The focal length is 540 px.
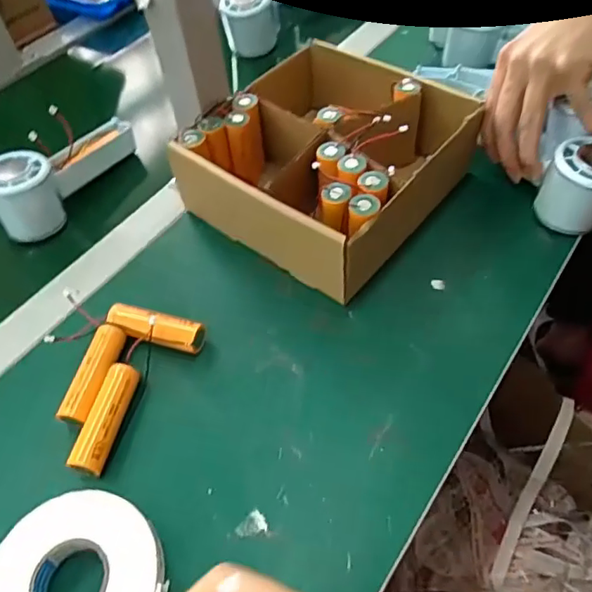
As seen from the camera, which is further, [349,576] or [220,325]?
[220,325]

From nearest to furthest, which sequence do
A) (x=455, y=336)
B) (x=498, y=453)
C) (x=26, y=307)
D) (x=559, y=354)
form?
(x=455, y=336)
(x=26, y=307)
(x=498, y=453)
(x=559, y=354)

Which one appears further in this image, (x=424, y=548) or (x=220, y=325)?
(x=424, y=548)

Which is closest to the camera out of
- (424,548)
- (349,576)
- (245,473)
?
(349,576)

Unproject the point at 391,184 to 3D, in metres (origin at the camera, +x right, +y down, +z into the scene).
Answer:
(0.070, -0.081, 0.395)

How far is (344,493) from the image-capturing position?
0.335 metres

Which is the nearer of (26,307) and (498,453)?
(26,307)

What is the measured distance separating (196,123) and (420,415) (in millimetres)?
291

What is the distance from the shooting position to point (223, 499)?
336 millimetres

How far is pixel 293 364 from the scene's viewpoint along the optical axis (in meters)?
0.389

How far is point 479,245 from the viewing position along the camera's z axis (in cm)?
45.3

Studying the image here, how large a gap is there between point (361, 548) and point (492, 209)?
30.2 cm

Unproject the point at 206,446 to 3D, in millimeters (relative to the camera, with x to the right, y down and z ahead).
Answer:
(-59, 99, 357)

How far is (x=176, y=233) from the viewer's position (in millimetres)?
471

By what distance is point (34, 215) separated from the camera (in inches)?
18.82

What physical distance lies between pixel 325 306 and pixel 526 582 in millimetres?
615

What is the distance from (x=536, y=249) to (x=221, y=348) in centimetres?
26.7

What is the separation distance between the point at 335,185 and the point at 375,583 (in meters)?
0.259

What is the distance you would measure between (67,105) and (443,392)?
639 mm

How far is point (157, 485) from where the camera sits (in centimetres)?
34.3

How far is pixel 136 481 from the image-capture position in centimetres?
34.5

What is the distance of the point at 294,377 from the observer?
0.383 meters

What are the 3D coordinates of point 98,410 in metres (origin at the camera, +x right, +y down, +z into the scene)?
(-0.129, 0.075, 0.355)
